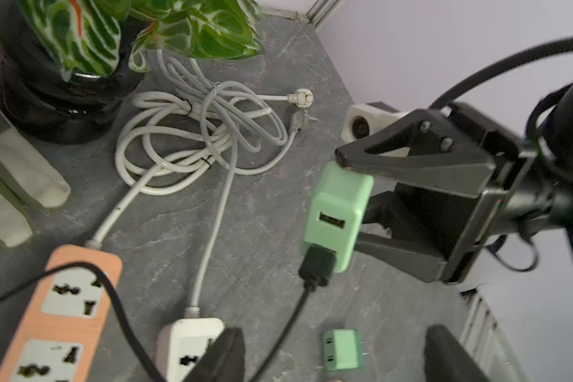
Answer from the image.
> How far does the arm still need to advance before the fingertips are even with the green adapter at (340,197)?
Around 5.4 cm forward.
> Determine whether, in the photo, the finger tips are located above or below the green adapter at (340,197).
In the photo, the finger tips are below the green adapter at (340,197).
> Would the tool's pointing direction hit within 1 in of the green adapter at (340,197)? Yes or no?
yes
